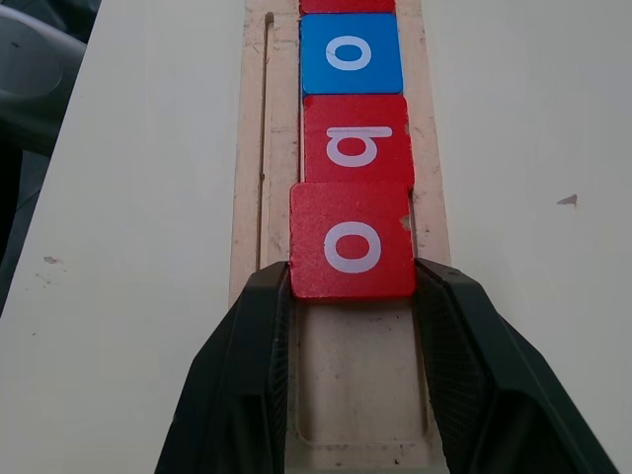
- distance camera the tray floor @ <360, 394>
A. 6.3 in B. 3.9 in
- B
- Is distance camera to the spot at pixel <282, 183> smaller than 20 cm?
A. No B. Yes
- B
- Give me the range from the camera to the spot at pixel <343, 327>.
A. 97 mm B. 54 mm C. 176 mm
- A
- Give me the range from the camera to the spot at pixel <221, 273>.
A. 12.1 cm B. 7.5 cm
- A
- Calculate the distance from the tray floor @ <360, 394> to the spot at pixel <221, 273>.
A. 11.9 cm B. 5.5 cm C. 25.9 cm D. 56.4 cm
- B
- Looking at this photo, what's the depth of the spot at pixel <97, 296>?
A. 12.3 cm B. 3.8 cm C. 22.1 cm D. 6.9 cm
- A
